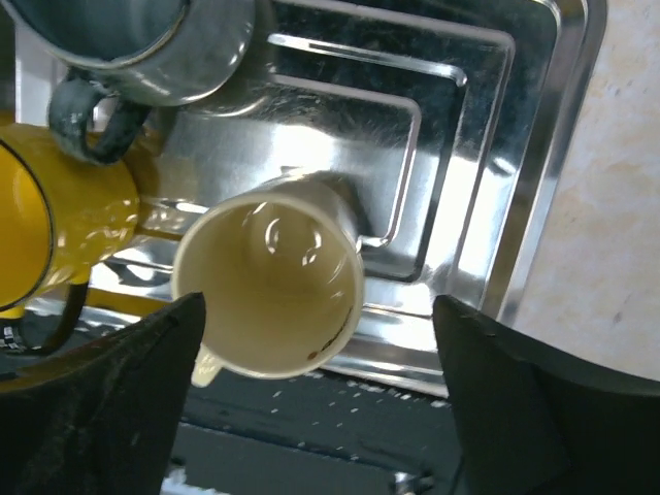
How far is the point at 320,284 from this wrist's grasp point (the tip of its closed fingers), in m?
0.103

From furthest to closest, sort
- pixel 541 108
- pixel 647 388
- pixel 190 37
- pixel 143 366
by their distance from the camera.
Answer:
pixel 541 108 → pixel 190 37 → pixel 143 366 → pixel 647 388

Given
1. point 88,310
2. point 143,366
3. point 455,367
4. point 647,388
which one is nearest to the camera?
point 647,388

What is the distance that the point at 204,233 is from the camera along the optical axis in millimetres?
171

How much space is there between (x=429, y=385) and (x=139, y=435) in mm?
218

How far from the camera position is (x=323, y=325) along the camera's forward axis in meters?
0.200

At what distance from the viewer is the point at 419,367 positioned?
10.76 inches

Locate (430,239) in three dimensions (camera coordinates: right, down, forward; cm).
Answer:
(6.3, -0.7, 25.3)

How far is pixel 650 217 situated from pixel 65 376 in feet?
0.988

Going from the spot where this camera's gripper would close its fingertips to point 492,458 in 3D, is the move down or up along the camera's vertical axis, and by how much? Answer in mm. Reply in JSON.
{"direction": "down", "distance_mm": 33}

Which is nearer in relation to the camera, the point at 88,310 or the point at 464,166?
the point at 464,166

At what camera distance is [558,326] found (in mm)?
263

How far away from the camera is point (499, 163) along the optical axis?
24.0 centimetres

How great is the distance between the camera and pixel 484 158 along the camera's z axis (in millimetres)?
240

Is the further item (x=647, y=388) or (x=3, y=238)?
(x=3, y=238)

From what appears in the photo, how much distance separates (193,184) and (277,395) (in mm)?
155

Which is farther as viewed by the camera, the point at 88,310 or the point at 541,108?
the point at 88,310

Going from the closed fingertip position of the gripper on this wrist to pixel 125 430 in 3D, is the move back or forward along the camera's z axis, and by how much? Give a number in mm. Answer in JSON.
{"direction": "back", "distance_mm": 57}

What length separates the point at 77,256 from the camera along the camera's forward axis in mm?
197

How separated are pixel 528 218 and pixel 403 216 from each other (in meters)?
0.074

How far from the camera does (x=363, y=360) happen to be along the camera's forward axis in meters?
0.275

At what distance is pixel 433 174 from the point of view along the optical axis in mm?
244

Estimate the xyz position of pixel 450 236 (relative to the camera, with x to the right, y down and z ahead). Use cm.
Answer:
(7.5, -0.9, 25.2)

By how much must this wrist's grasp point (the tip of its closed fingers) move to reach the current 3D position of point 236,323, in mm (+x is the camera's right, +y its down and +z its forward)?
(-42, 15, 49)

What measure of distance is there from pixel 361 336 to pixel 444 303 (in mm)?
137

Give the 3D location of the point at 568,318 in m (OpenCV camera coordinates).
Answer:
(0.156, 0.044, 0.261)

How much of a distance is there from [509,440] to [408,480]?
9.28 inches
